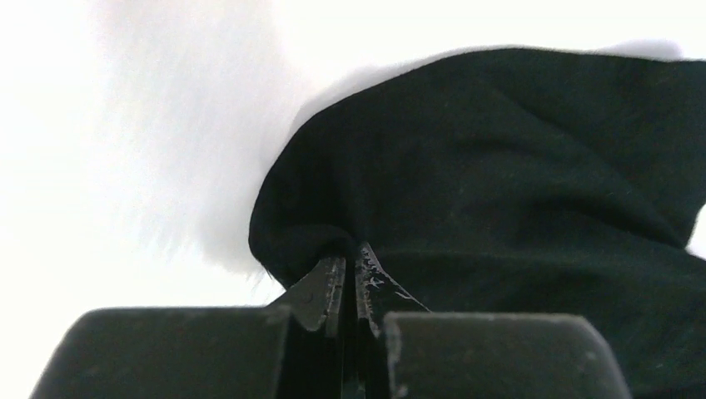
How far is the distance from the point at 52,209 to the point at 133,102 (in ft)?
0.152

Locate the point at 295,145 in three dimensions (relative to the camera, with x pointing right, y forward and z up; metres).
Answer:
(-0.022, 0.132, 0.021)

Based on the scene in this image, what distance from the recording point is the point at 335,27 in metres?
0.121

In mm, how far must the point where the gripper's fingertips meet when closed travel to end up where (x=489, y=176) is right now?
66

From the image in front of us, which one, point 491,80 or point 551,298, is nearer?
point 491,80

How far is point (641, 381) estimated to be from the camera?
21.4cm

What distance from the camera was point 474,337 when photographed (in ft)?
0.106

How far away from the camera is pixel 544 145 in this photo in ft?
0.506

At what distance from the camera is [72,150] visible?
0.114 m

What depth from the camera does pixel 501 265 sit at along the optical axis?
6.51 inches

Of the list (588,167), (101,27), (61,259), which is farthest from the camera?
(588,167)

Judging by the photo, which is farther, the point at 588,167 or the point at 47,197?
the point at 588,167

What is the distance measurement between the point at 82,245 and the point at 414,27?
0.141m

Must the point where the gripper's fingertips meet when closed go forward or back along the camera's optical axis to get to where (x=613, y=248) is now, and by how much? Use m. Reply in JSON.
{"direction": "forward", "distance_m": 0.026}

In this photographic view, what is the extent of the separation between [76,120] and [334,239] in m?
0.093

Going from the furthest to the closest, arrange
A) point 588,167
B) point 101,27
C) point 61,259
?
point 588,167, point 61,259, point 101,27

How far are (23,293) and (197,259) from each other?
0.059m

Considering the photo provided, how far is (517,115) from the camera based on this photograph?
0.148 meters

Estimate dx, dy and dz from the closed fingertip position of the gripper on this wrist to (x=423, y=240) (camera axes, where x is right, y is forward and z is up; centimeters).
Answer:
(3.2, 0.6, 0.3)

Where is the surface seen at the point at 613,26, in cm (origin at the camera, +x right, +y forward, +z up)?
(10.8, 14.8, 7.4)

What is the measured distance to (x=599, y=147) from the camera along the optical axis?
6.35 inches

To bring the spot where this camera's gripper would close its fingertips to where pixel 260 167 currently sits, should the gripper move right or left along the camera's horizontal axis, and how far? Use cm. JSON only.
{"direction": "left", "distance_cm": 3.3}

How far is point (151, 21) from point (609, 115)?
0.598ft

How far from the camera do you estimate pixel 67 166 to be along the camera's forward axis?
4.54 inches

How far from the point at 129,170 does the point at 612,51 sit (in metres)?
0.198

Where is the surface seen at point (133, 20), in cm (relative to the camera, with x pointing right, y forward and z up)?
(-6.6, 10.6, 5.5)

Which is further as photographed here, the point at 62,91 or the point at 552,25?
the point at 552,25
